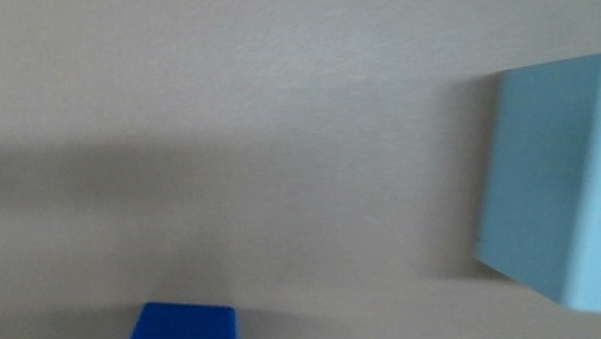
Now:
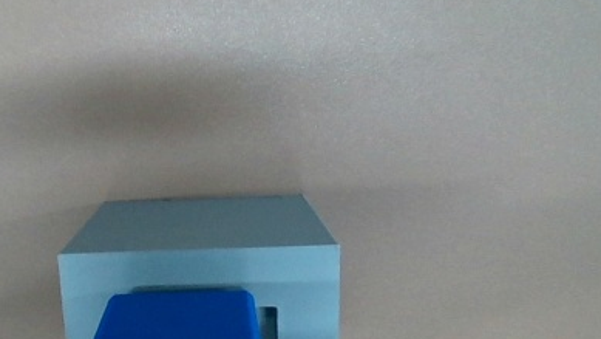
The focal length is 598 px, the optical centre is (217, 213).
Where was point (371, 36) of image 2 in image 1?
out of view
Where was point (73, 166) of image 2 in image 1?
[486, 37]
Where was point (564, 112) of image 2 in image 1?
out of view
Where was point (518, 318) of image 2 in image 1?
out of view
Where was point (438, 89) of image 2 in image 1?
out of view
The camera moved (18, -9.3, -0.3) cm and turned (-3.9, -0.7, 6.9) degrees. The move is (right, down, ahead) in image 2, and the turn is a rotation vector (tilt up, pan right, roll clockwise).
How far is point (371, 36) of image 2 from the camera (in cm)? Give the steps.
Same point in image 1: out of view, so can't triangulate
Depth by eye ≈ 25.6 cm
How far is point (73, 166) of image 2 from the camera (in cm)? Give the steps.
Same point in image 1: (486, 37)
Lens distortion: small
Without the rotation = (486, 37) rotated by (3.9, 0.7, -6.9) degrees = (475, -42)
Disparity in x = 475 − 73 = 402 px
Pixels from centre = 475 − 217 = 258 px
Depth = (focal length × move right − pixels from centre × move ahead) / disparity = (598 × 18 − 258 × (-0.3)) / 402 = (10764 − (-77.4)) / 402 = 10841.4 / 402 = 27.0 cm
